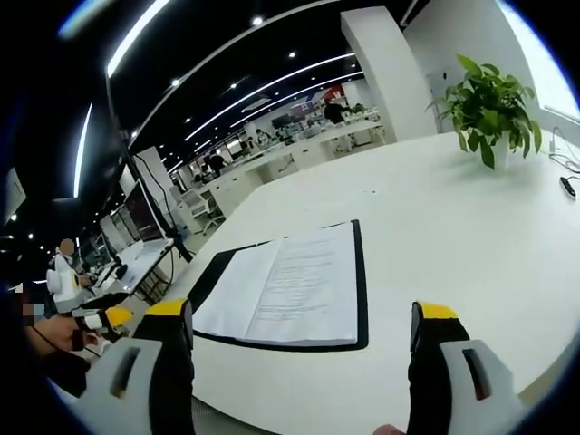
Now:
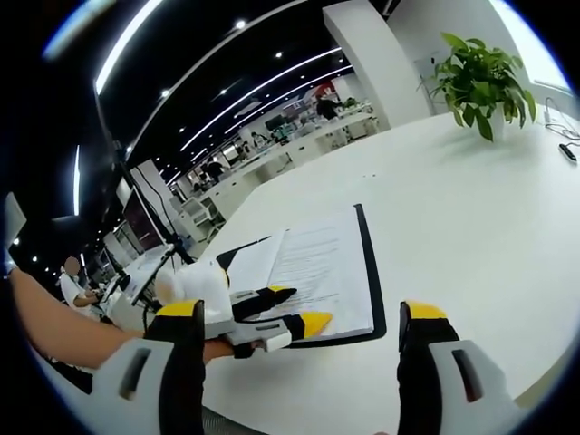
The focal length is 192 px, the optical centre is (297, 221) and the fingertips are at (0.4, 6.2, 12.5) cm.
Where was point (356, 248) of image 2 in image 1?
[349, 263]
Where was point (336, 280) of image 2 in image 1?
[327, 292]
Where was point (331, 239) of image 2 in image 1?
[326, 252]
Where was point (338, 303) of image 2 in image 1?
[326, 314]
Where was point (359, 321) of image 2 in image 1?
[345, 332]
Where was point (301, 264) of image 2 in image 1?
[296, 273]
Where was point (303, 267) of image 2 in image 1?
[297, 276]
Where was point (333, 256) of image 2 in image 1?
[326, 268]
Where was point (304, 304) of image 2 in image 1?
[296, 311]
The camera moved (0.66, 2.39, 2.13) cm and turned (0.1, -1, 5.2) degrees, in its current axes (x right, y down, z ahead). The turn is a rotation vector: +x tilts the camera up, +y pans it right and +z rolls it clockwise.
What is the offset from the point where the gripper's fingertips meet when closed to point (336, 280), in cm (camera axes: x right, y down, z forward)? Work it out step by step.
In image 1: (327, 292)
Lens distortion: small
With the camera's turn undone = (327, 292) rotated by (-0.1, 1, -5.2) degrees = (337, 289)
Disparity in y = 289 − 280 = 9 px, too small to triangulate
Estimated depth ≈ 27.8 cm
Right of the camera ≈ 5.9 cm
Down from the camera ≈ 9.0 cm
From the fingertips = (right, down, depth) − fingertips = (5.9, 9.0, 27.8) − (0.4, 6.2, 12.5) = (5.5, 2.8, 15.3) cm
Between the fingers? no
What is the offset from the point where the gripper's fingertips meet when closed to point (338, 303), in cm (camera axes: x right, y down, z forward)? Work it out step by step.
In image 1: (326, 314)
Lens distortion: small
With the camera's turn undone = (326, 314) rotated by (-0.1, 1, -5.2) degrees = (338, 312)
Disparity in y = 312 − 303 = 9 px, too small to triangulate
Estimated depth ≈ 24.1 cm
Right of the camera ≈ 5.6 cm
Down from the camera ≈ 11.1 cm
From the fingertips = (right, down, depth) − fingertips = (5.6, 11.1, 24.1) − (0.4, 6.2, 12.5) = (5.2, 4.9, 11.6) cm
Between the fingers? no
